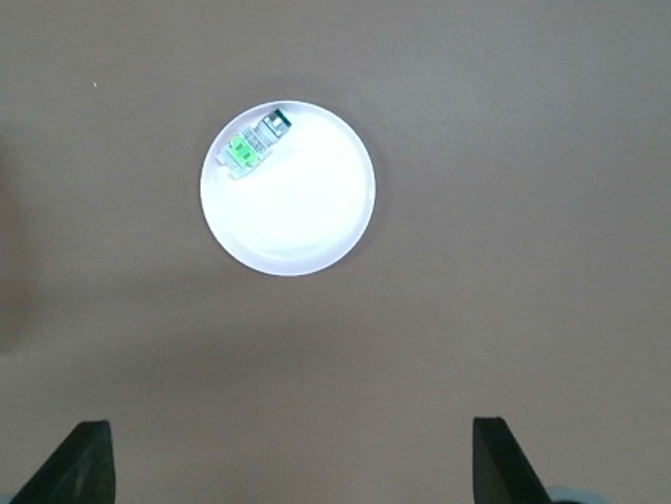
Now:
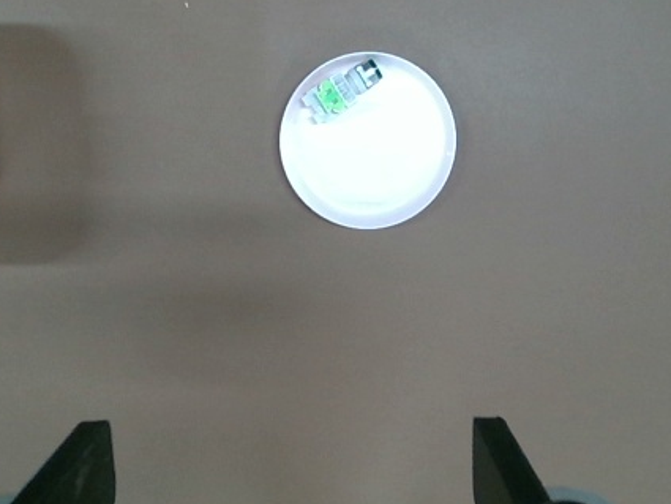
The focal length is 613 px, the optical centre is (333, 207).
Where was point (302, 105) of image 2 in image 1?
[218, 163]
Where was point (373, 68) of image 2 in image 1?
[280, 117]
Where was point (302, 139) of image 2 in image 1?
[224, 197]
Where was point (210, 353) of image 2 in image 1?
[169, 420]
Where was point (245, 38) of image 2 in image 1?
[155, 107]
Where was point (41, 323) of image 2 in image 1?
[0, 415]
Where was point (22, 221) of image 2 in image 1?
out of view
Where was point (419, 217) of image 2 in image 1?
[353, 252]
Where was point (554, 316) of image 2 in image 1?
[506, 332]
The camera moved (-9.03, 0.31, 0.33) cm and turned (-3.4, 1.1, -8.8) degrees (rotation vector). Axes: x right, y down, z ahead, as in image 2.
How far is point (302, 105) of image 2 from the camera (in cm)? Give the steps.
Match in image 1: (218, 163)
Lens distortion: small
With the camera's turn undone = (218, 163) rotated by (3.4, -1.1, 8.8) degrees = (216, 108)
Shift in x = 216 - 302 = -86 px
Pixels from centre = 216 - 333 = -117 px
Depth = (focal length * move right - pixels from centre * move ahead) / shift = (613 * (-9.03) - (-117) * 0.33) / (-86) = (-5535.39 - (-38.61)) / (-86) = -5496.78 / (-86) = 63.9 cm
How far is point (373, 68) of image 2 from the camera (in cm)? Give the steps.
Match in image 1: (280, 117)
Lens distortion: small
With the camera's turn undone = (280, 117) rotated by (3.4, -1.1, 8.8) degrees = (285, 71)
Shift in x = 285 - 373 = -88 px
Pixels from centre = 285 - 333 = -48 px
Depth = (focal length * move right - pixels from centre * move ahead) / shift = (613 * (-9.03) - (-48) * 0.33) / (-88) = (-5535.39 - (-15.84)) / (-88) = -5519.55 / (-88) = 62.7 cm
